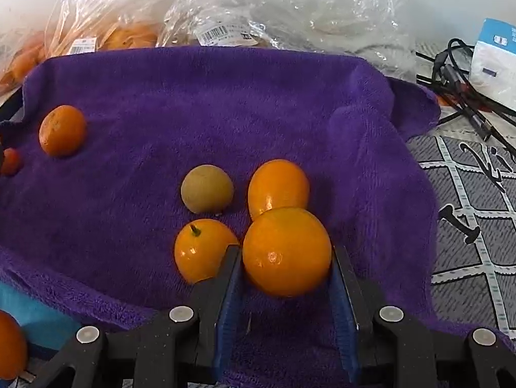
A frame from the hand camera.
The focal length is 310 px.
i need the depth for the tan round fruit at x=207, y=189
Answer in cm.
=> 15.5 centimeters
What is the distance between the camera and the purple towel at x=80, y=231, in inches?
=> 6.1 inches
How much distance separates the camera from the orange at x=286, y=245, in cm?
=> 10.2 centimeters
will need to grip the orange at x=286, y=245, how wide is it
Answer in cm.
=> 3.1 centimeters
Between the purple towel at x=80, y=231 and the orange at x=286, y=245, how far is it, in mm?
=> 134 millimeters
